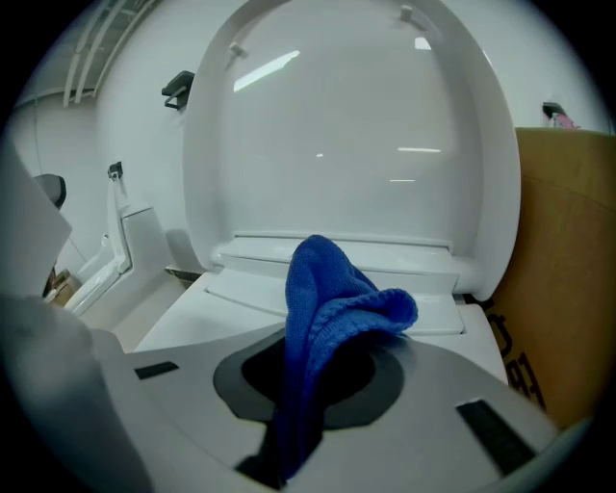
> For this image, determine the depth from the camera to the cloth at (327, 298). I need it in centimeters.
8.8
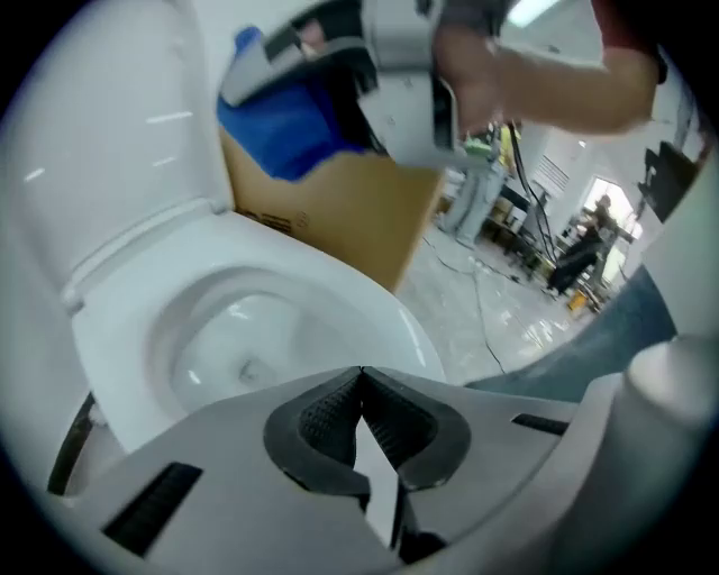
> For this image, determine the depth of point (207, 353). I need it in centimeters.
25.6
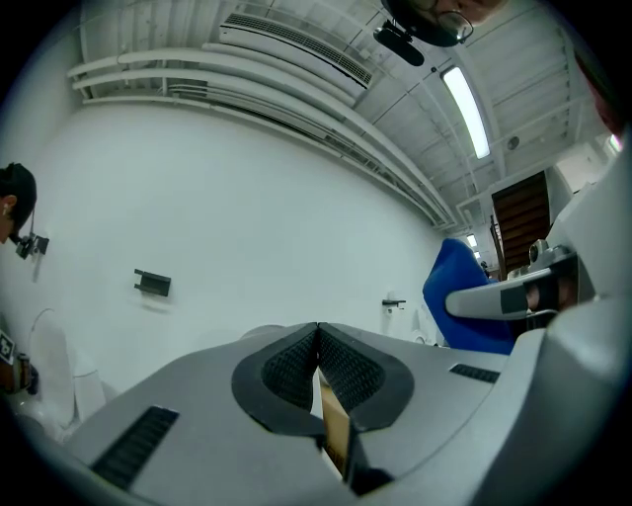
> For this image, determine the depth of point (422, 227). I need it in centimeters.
245.6
